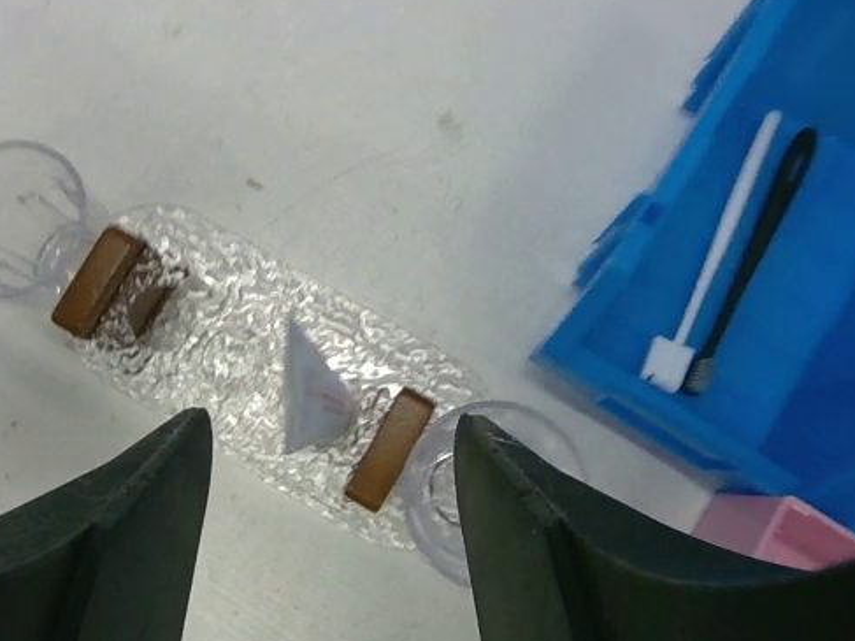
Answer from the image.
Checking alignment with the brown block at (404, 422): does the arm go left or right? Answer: right
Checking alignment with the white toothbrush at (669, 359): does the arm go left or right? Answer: right
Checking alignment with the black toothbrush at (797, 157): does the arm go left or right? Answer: right
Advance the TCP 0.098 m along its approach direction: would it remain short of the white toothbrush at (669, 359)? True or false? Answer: True.
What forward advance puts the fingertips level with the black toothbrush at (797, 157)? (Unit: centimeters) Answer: 26.6
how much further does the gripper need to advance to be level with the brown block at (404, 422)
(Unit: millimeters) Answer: 98
